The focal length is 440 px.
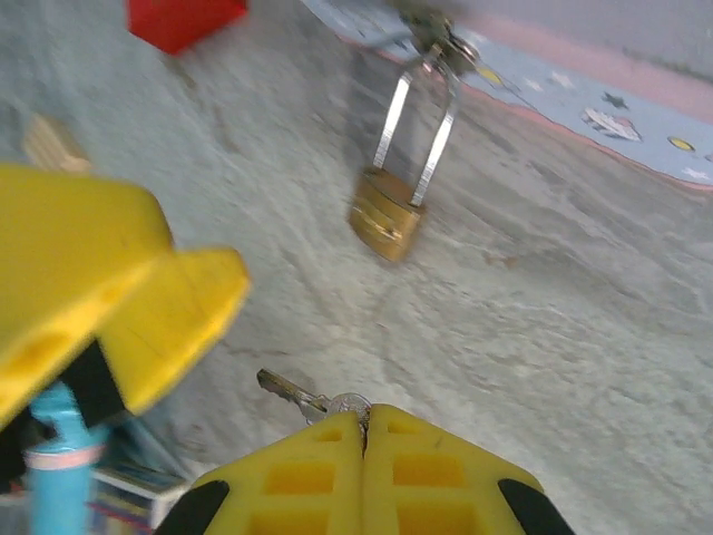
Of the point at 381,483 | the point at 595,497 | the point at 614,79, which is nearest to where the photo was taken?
the point at 381,483

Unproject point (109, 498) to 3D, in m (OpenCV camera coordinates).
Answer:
(-0.135, 0.125, 0.233)

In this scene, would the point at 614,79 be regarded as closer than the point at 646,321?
Yes

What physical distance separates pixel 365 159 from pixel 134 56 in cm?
19.3

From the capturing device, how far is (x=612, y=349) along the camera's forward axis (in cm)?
13.8

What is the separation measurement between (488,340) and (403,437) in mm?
90

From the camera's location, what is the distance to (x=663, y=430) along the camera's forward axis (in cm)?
13.1

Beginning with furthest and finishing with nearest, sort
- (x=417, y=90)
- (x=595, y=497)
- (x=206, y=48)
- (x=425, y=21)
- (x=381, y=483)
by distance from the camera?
(x=206, y=48), (x=417, y=90), (x=595, y=497), (x=425, y=21), (x=381, y=483)

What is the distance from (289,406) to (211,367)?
54 mm

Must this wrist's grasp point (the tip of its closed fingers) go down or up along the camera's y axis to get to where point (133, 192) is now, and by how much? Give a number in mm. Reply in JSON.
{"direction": "up", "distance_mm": 50}

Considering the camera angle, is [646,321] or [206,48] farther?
[206,48]

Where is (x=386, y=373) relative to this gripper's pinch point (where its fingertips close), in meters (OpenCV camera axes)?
(0.010, 0.008, 0.084)

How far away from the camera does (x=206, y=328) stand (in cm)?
14.8

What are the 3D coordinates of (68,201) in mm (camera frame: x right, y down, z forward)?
(-49, -11, 72)

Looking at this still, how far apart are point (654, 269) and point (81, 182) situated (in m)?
0.153

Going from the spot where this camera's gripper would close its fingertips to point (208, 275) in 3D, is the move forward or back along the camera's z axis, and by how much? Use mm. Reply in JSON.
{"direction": "forward", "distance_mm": 56}

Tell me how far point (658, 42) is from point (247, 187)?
0.182 m

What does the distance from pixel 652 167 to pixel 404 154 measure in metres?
0.086

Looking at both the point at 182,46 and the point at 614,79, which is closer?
the point at 614,79

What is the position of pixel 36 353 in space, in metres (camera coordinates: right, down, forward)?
(-0.050, 0.013, 0.067)

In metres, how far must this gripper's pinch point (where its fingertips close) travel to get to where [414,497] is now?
0.035

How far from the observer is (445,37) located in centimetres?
11.5

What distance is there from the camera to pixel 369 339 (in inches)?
7.17

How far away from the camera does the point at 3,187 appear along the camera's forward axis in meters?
0.067

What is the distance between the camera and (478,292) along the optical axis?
160 mm

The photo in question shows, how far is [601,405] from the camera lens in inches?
5.48

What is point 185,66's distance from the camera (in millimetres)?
249
